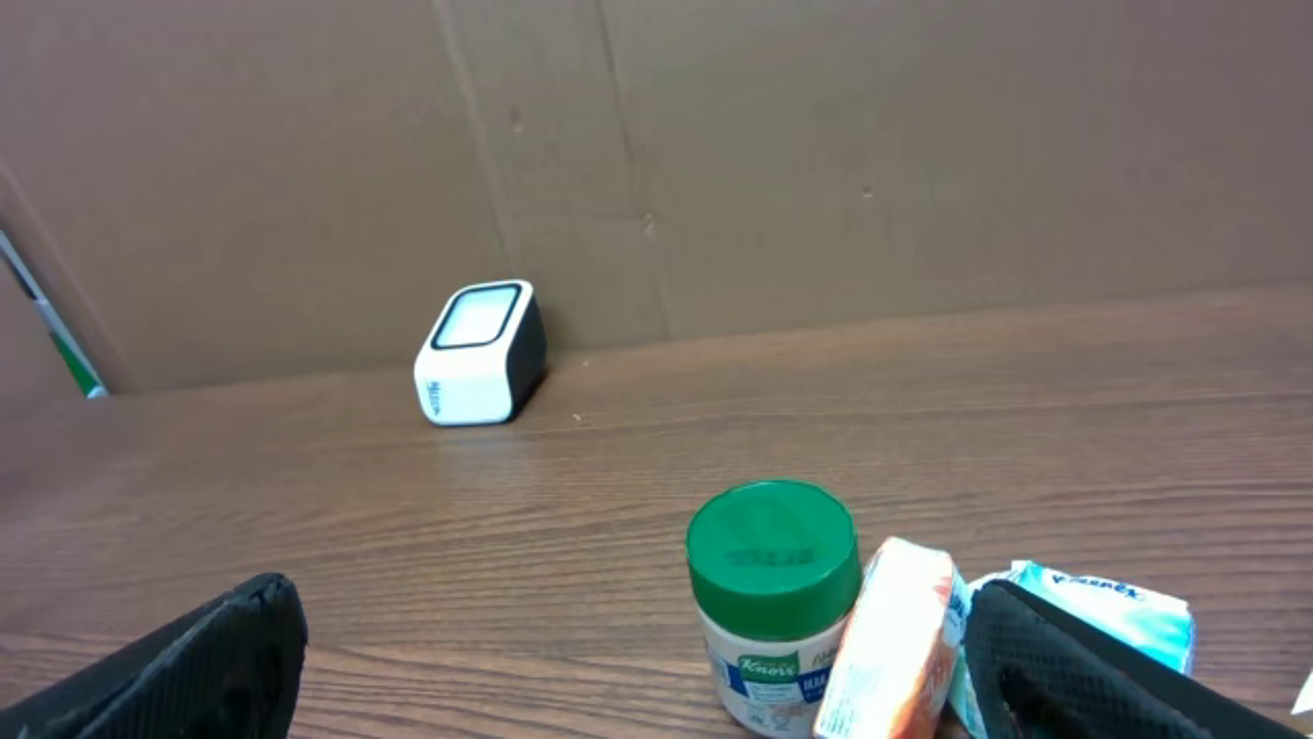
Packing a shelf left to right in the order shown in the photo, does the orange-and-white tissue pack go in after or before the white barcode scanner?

after

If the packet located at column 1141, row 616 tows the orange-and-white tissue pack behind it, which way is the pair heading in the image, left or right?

right

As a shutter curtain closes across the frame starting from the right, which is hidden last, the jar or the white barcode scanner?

the white barcode scanner

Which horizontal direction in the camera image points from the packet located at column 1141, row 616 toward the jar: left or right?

left

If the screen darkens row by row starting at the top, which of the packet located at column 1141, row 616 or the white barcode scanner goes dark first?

the white barcode scanner

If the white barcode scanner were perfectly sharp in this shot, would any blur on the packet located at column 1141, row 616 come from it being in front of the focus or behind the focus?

in front of the focus

